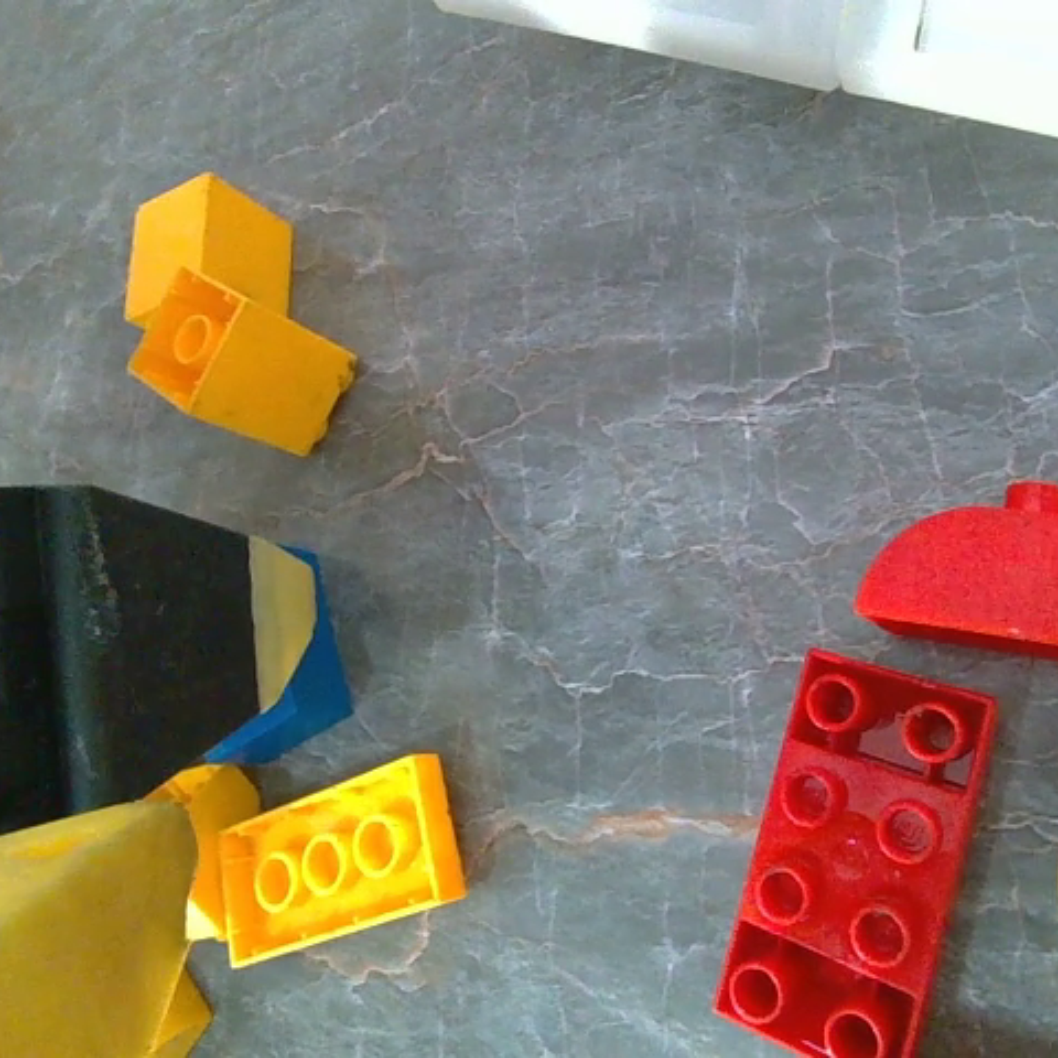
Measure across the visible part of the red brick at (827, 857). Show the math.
Physical size ≈ 3.2 cm
Endpoints: (757, 839), (958, 891)
Apparent size = √((958 − 757)² + (891 − 839)²) = 208 px
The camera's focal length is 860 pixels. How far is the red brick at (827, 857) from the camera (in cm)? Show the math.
Depth = focal length × physical size ÷ apparent size = 860 × 3.2 ÷ 208 = 13.2 cm
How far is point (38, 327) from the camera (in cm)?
32.9
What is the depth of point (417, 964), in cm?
19.3
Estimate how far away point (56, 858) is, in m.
0.076
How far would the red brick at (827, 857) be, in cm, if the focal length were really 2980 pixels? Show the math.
Depth = focal length × physical size ÷ apparent size = 2980 × 3.2 ÷ 208 = 45.8 cm
